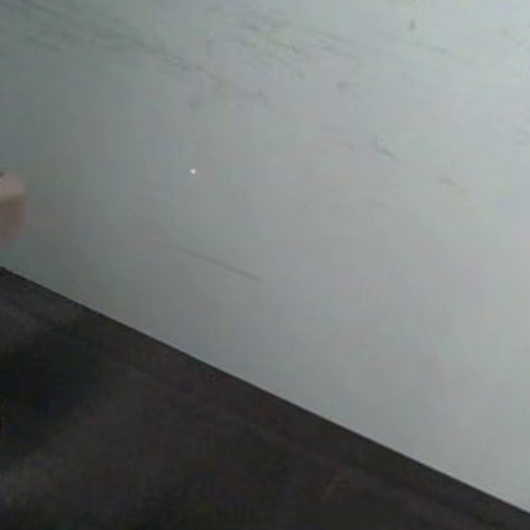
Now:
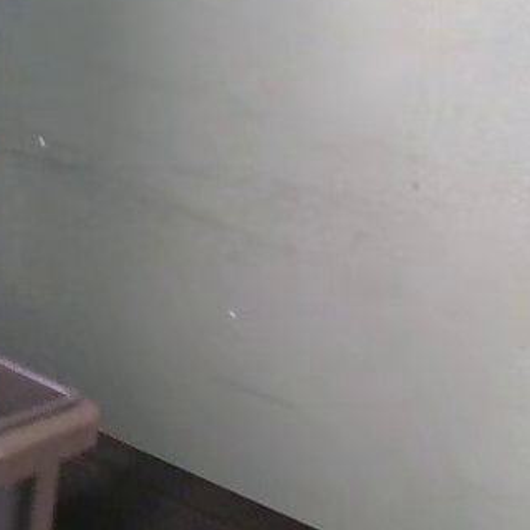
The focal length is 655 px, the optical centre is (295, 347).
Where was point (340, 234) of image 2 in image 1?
[321, 81]
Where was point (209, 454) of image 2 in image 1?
[161, 328]
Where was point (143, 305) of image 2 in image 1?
[89, 156]
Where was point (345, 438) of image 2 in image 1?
[311, 315]
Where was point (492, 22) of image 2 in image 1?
out of view
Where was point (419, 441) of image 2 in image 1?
[392, 321]
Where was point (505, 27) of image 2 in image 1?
out of view
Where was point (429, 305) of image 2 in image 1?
[416, 170]
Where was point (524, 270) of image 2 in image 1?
[525, 134]
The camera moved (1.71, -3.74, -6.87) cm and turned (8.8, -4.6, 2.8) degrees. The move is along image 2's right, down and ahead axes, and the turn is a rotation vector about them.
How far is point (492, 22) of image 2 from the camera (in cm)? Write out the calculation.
Same point in image 1: out of view, so can't triangulate
Estimated depth: about 64.7 cm
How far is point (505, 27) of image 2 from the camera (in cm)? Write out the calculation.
Same point in image 1: out of view, so can't triangulate
Estimated depth: about 64.4 cm
